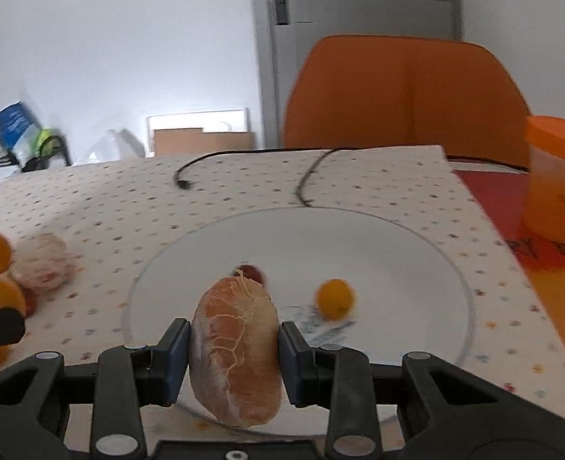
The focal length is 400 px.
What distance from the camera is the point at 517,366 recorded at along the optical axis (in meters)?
0.22

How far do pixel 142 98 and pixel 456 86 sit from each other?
4.760 ft

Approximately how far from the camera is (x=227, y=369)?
4.38 inches

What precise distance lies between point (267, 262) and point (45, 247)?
0.667 ft

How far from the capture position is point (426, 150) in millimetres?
541

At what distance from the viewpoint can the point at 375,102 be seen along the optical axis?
2.319ft

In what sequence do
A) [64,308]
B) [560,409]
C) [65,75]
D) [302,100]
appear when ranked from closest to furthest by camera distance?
1. [560,409]
2. [64,308]
3. [302,100]
4. [65,75]

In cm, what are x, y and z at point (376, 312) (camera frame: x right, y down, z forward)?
(6.4, 5.5, 26.4)

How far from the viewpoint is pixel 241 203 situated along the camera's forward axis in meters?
0.43

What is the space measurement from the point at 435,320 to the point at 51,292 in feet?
0.97

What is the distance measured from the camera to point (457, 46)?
0.68 meters

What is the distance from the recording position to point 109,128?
1.79m

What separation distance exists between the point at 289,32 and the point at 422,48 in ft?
3.24

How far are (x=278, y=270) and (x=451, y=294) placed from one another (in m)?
0.13

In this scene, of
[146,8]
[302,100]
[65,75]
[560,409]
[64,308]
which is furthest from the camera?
[65,75]

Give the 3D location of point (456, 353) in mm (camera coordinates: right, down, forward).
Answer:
(91, 62, 188)

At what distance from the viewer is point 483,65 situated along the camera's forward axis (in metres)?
0.66

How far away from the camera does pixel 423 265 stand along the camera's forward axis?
0.876 ft

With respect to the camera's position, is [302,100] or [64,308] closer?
[64,308]

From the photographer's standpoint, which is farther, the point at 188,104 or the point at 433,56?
the point at 188,104

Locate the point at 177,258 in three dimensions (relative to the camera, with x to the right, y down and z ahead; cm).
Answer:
(-7.4, 2.1, 28.2)

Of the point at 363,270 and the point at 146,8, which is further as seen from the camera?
the point at 146,8

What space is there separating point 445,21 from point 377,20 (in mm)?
304
